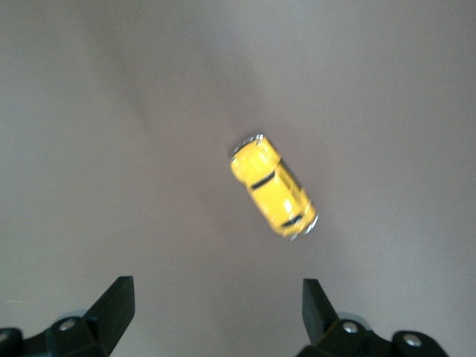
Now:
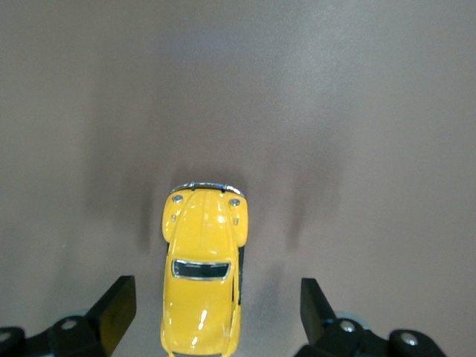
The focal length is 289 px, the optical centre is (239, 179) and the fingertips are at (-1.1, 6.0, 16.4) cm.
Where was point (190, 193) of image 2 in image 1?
[238, 153]
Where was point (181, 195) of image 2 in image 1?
[235, 156]
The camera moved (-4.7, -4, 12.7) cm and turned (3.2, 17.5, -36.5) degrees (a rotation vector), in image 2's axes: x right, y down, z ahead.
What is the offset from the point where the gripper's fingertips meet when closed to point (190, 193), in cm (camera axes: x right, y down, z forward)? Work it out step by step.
Match in image 1: (238, 153)
Lens distortion: small
Without the rotation = (238, 153) rotated by (-3.2, -17.5, 36.5) degrees = (165, 144)
Shift in y = 144 − 193 = -49 px
Pixels from centre = 144 − 179 = -35 px
Depth = (focal length × move down − pixels from centre × move ahead) / shift = (289 × (-4) − (-35) × 12.7) / (-49) = (-1156 − (-444.5)) / (-49) = -711.5 / (-49) = 14.5 cm
Right of the camera = (x − centre x) × depth / focal length = (190 − 239) × 14.5 / 289 = -2.5 cm
Down from the camera = (y − centre y) × depth / focal length = (193 − 179) × 14.5 / 289 = 0.7 cm
From the fingertips = (right, down, depth) − fingertips = (-2.5, 0.7, 14.5) − (-1.1, 6.0, 16.4) = (-1.4, -5.3, -1.9) cm
Is that point where the fingertips would close? no
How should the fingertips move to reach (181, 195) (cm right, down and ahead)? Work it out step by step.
Match in image 1: (235, 156)
Lens distortion: small
Without the rotation = (235, 156) rotated by (-3.2, -17.5, 36.5) degrees = (160, 145)
Shift in y = 145 − 195 = -50 px
Pixels from centre = 145 − 179 = -34 px
Depth = (focal length × move down − pixels from centre × move ahead) / shift = (289 × (-4) − (-34) × 12.7) / (-50) = (-1156 − (-431.8)) / (-50) = -724.2 / (-50) = 14.5 cm
Right of the camera = (x − centre x) × depth / focal length = (181 − 239) × 14.5 / 289 = -2.9 cm
Down from the camera = (y − centre y) × depth / focal length = (195 − 179) × 14.5 / 289 = 0.8 cm
From the fingertips = (right, down, depth) − fingertips = (-2.9, 0.8, 14.5) − (-1.1, 6.0, 16.4) = (-1.8, -5.2, -1.9) cm
Is that point where the fingertips would close? no
